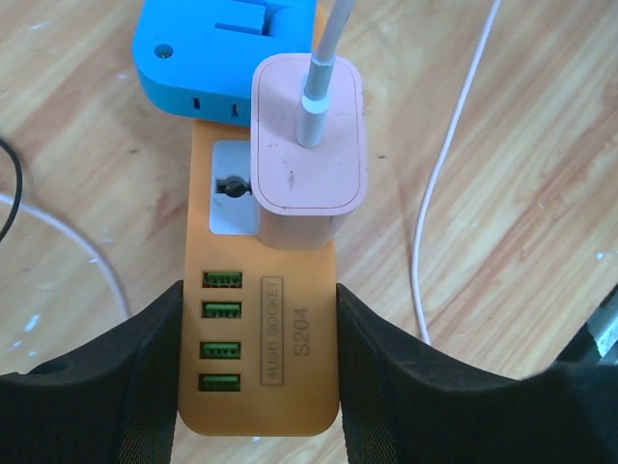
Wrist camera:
Vertical direction in the photo, the orange socket strip @ (258, 350) to the pink charger plug @ (309, 181): up.
Carrying the pink charger plug @ (309, 181) to the blue plug @ (204, 43) means a horizontal move to the left in the frame.
Along the image's vertical axis, the blue plug @ (204, 43) is displaced from the pink charger plug @ (309, 181) in this direction: up.
